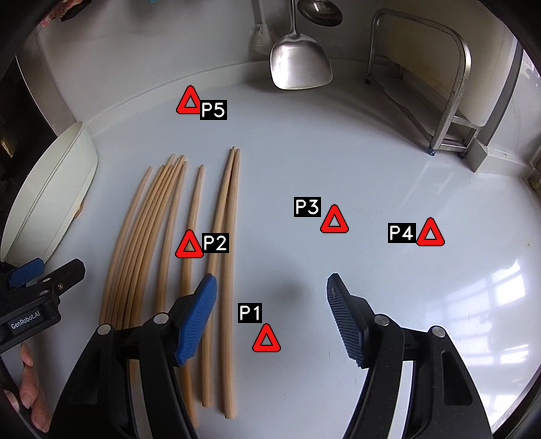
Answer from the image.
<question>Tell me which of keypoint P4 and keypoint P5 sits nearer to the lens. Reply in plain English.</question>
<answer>That would be keypoint P4.</answer>
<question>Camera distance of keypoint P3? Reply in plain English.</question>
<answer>I'd estimate 163 millimeters.</answer>
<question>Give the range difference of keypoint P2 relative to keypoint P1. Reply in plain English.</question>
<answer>Keypoint P2 sits 35 millimeters further back.</answer>
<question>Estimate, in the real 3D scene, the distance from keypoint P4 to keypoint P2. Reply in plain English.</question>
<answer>They're about 210 millimeters apart.</answer>
